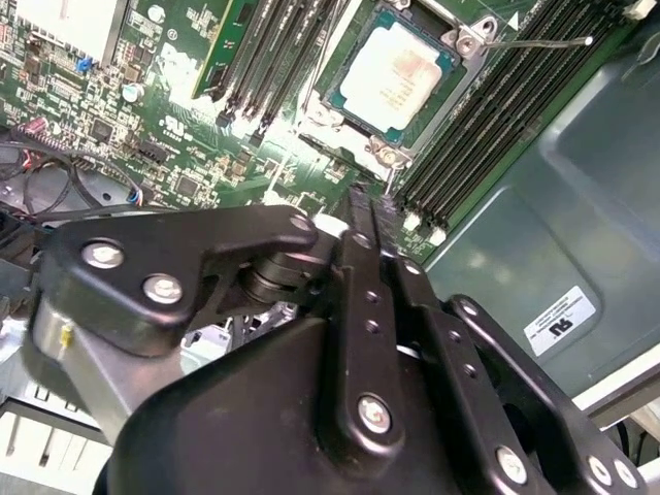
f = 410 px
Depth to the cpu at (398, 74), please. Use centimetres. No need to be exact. 21
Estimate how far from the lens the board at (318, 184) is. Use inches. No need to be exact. 10
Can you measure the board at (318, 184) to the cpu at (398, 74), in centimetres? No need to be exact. 8
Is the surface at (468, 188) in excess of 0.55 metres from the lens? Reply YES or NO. NO
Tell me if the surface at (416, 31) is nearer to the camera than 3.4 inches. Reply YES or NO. NO
